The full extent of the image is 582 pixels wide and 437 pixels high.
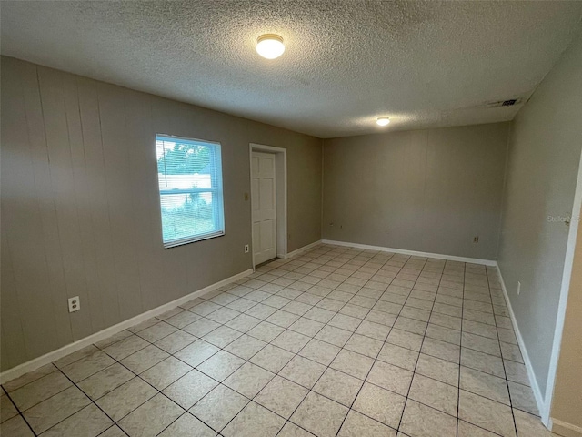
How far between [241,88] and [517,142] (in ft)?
11.4

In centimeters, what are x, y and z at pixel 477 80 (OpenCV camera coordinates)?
(168, -124, 234)

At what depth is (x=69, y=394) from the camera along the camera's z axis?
1.82 m

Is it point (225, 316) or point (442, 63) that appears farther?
point (225, 316)

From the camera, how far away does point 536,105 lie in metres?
2.52

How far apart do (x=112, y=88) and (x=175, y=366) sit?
8.20ft

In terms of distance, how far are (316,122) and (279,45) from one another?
2582 mm

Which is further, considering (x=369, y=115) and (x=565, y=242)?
(x=369, y=115)

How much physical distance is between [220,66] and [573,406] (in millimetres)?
3164

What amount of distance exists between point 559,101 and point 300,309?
2.83 metres

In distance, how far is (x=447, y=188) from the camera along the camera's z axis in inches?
182

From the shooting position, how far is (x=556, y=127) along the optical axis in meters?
1.80

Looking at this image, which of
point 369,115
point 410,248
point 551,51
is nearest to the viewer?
point 551,51

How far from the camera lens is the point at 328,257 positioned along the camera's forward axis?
16.6 feet

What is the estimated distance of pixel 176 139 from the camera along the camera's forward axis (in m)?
3.00

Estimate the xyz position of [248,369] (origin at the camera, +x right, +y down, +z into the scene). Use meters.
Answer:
(-0.33, 1.19, 2.05)

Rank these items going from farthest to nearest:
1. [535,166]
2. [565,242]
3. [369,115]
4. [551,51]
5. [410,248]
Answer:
[410,248], [369,115], [535,166], [551,51], [565,242]

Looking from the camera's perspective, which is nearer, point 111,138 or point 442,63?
point 442,63

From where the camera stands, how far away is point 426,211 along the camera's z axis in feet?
15.9

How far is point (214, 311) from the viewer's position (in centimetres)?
296

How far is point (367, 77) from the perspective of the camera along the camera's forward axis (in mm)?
2287

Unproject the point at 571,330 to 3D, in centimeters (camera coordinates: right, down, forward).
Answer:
(153, 61, 142)

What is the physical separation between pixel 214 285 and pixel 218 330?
3.38 ft
